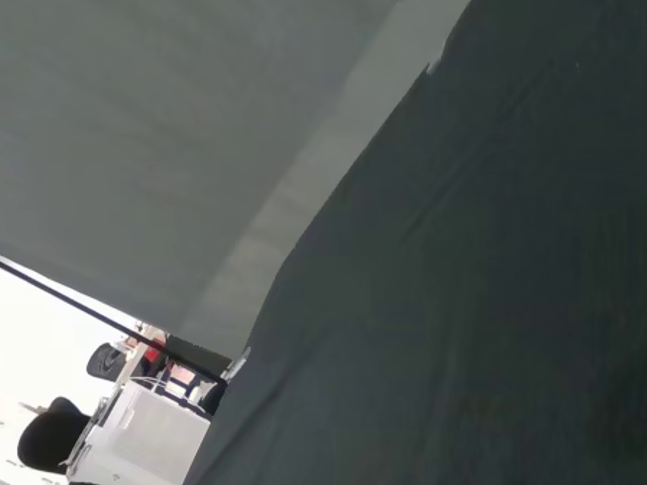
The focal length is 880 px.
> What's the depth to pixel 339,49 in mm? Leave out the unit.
1779
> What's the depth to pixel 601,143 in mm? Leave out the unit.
311
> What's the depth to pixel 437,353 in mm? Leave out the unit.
345
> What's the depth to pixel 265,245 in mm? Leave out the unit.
2134
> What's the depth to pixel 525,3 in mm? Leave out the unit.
548
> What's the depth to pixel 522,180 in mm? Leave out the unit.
365
